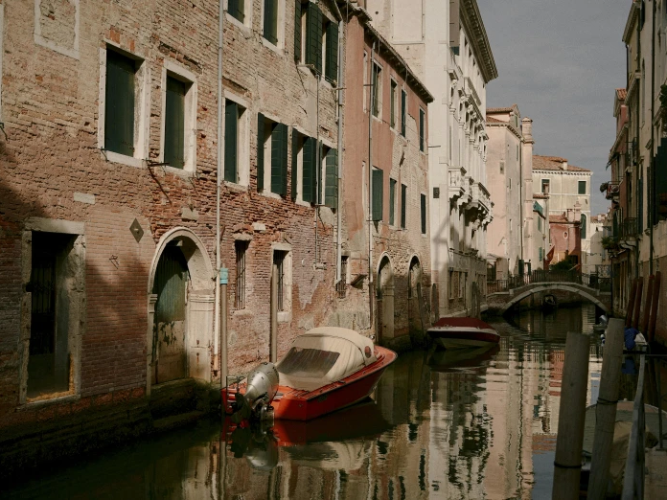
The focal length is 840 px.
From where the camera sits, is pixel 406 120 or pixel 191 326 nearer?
pixel 191 326

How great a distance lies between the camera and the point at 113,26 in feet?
33.4

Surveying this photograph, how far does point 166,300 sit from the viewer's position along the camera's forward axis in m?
11.9

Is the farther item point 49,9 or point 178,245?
point 178,245

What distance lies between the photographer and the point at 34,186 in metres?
8.87

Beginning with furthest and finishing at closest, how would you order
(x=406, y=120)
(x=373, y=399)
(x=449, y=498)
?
(x=406, y=120) > (x=373, y=399) > (x=449, y=498)

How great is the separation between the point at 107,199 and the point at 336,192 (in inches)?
315

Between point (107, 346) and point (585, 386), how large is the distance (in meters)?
5.93

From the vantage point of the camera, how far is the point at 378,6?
93.7 ft

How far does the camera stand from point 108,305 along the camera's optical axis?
10.1 metres

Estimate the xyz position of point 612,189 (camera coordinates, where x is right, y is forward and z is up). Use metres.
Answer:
(13.97, 42.09, 3.04)

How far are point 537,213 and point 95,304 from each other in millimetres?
56814

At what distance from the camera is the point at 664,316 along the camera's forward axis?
21093mm

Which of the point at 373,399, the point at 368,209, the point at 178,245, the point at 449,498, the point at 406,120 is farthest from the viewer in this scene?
the point at 406,120

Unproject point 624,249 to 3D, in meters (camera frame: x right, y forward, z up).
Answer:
(11.50, 33.27, 0.02)

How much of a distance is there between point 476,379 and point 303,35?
8235mm

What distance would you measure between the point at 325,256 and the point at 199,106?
5.91 metres

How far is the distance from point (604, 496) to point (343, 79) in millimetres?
13503

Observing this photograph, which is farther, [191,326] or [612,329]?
[191,326]

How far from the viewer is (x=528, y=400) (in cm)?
1518

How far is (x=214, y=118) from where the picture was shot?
12518 millimetres

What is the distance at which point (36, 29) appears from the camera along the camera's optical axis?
29.2 ft

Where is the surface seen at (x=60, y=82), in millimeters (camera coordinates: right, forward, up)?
(-2995, 9303, 1837)
